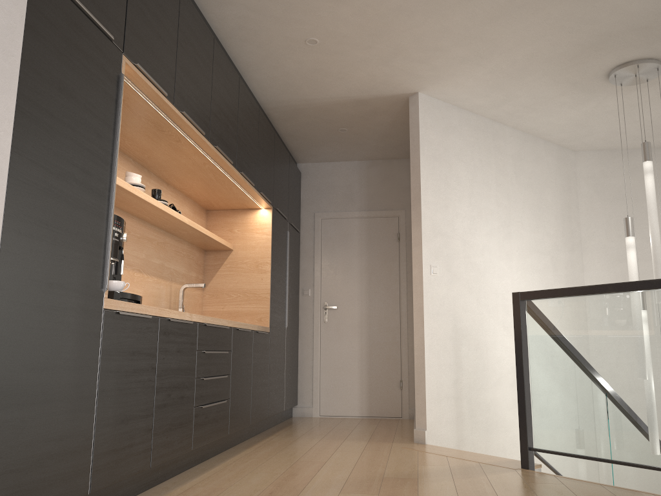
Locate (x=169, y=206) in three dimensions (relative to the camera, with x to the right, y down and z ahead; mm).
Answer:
(-1125, -291, 3999)

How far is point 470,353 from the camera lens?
452 cm

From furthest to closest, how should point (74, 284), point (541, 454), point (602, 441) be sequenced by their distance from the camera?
point (541, 454) > point (602, 441) > point (74, 284)

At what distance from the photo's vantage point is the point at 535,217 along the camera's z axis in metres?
5.31

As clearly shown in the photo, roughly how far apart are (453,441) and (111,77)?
3.39m

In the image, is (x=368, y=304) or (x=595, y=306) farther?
(x=368, y=304)

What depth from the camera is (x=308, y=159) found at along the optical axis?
6.21 m

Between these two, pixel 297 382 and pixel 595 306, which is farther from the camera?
pixel 297 382

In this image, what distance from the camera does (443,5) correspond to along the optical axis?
345cm

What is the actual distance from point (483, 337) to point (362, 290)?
5.38 ft

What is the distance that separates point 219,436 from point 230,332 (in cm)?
66

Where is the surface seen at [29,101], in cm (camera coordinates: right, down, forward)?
(-97, -47, 185)

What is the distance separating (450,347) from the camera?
4.39m

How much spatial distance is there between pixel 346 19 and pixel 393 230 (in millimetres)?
2805

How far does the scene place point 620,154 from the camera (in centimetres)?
583

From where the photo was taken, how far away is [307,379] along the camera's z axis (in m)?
5.89

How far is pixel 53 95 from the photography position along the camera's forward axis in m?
1.97

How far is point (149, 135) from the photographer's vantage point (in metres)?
3.33

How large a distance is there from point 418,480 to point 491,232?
2545 mm

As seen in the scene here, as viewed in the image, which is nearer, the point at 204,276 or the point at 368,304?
the point at 204,276

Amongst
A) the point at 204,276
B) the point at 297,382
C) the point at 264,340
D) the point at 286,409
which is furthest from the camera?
the point at 297,382

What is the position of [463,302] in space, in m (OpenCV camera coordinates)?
(1.05, 0.43, 4.54)

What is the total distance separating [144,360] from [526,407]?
2117 mm
